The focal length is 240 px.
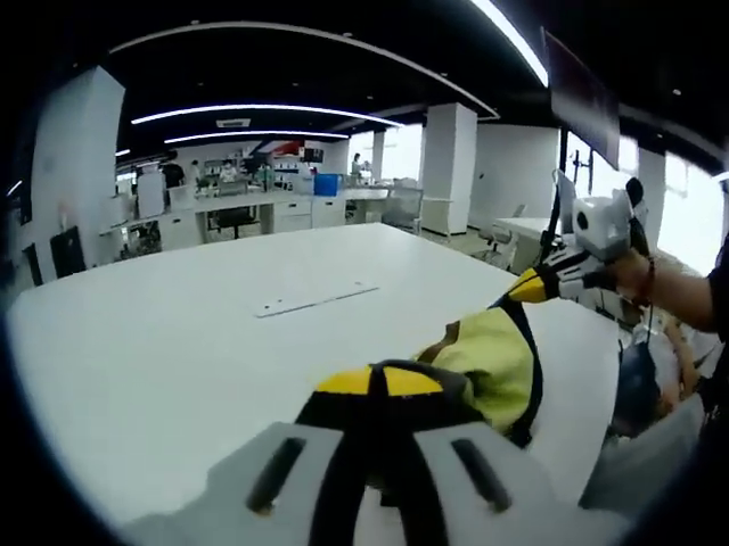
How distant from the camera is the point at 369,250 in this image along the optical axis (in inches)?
33.40

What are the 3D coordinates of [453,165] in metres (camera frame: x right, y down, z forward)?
(1.453, -1.874, 3.971)

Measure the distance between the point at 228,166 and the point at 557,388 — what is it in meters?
6.440

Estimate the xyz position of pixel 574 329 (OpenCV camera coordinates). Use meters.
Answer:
(0.484, 0.150, 0.418)

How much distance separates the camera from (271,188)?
5108 millimetres

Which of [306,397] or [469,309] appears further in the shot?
[469,309]

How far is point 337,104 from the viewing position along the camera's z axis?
4.495 metres

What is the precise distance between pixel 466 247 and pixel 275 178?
4.498 meters

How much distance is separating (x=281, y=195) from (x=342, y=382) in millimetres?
2969

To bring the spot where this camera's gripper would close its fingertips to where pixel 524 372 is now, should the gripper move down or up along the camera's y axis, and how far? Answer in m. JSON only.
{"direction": "down", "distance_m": 0.054}

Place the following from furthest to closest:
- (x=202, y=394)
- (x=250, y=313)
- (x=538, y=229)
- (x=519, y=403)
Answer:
(x=538, y=229) > (x=250, y=313) > (x=202, y=394) > (x=519, y=403)

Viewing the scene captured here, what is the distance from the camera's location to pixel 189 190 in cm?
167.0

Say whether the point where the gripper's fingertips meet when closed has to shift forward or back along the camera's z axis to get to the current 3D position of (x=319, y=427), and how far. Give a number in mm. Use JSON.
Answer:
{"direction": "back", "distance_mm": 61}

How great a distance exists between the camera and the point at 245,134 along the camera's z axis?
522.9 centimetres

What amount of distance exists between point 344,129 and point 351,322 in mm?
6722

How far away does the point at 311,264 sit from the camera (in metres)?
0.697

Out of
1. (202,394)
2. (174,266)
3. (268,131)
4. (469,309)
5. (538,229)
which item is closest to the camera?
(202,394)

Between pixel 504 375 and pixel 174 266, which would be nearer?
pixel 504 375

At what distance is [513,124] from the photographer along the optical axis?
380.6 cm

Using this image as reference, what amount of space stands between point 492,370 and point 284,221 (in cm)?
239.2

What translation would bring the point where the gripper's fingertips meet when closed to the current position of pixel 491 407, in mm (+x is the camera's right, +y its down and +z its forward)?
(116, 86, 61)

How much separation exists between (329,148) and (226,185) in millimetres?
3600

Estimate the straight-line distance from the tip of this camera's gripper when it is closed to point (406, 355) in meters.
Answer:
0.264

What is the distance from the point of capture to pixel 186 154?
14.864 feet

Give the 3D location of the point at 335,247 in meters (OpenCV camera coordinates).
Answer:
(-0.141, -0.073, 0.855)

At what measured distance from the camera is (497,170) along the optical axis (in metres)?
4.402

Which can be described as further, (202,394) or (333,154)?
(333,154)
